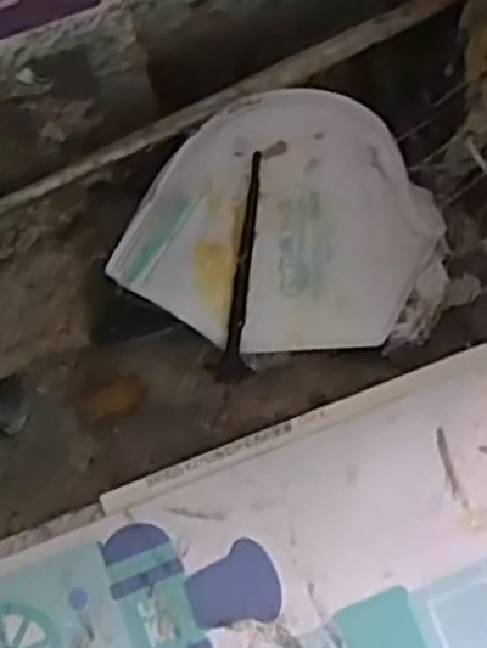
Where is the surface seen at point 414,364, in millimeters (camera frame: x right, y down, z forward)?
(73, 17, 377)

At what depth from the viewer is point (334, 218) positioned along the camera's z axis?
1.161 feet

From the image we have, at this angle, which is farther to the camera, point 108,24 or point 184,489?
point 184,489

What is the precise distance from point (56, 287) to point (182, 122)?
0.090m

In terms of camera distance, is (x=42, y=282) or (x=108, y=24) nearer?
(x=108, y=24)

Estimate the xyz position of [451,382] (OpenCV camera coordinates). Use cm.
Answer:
(8.7, 2.4, 37.1)

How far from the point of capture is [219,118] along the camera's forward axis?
0.355m

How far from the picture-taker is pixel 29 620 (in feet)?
1.153

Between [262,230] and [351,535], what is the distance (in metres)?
0.128

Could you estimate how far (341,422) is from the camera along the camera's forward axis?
367 mm

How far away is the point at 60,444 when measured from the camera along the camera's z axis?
370 mm

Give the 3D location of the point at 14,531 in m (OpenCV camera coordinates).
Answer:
(-0.093, 0.084, 0.363)

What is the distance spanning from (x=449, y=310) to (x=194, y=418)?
0.387ft

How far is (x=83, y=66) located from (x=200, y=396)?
0.473 ft

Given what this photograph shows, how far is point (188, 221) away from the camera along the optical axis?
355mm

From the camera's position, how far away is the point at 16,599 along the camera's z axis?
1.160 feet

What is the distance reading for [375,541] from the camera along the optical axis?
0.360 meters

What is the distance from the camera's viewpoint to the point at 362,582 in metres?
0.355

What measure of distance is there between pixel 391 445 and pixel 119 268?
0.133 meters

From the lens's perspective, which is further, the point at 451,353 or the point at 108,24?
the point at 451,353

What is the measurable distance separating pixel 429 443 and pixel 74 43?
213 millimetres
